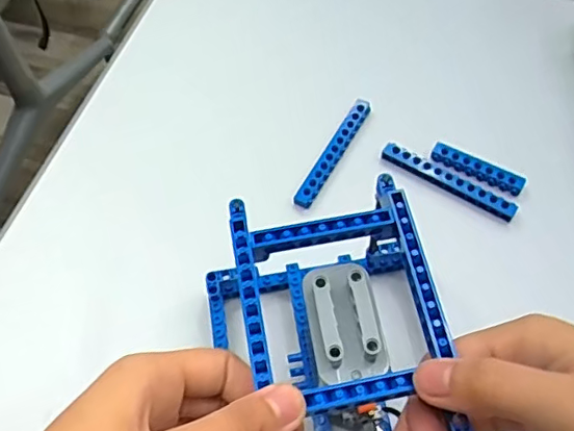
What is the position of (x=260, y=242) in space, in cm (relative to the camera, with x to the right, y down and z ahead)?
(-1.2, 1.2, 26.3)

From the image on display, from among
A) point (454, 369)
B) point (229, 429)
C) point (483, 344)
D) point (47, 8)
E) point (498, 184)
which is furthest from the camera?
point (47, 8)

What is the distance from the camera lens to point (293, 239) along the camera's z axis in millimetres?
265

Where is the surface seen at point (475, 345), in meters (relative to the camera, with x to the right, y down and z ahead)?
(0.077, 0.053, 0.243)

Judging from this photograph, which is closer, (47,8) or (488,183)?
(488,183)

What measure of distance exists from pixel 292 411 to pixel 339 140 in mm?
236

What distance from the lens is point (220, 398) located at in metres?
0.249

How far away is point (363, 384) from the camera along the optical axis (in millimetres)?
232

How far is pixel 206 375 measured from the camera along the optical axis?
0.792ft

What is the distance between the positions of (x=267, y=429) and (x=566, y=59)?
0.364 m

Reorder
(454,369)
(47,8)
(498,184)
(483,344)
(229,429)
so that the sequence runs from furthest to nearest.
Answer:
(47,8), (498,184), (483,344), (454,369), (229,429)

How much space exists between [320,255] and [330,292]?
0.335 feet

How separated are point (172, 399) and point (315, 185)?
0.675 feet

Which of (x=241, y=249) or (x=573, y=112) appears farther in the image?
(x=573, y=112)

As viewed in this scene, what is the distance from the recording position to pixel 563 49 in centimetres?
43.8

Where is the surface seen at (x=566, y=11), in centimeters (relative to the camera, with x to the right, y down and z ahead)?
(21.1, -15.4, 45.0)

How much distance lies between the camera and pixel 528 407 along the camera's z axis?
20.2cm

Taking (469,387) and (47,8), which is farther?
(47,8)

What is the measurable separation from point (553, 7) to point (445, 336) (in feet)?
1.088

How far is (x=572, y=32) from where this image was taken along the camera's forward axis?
0.440 m

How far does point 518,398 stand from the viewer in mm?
201

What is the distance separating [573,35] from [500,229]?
16.6 centimetres

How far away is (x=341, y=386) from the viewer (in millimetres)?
232
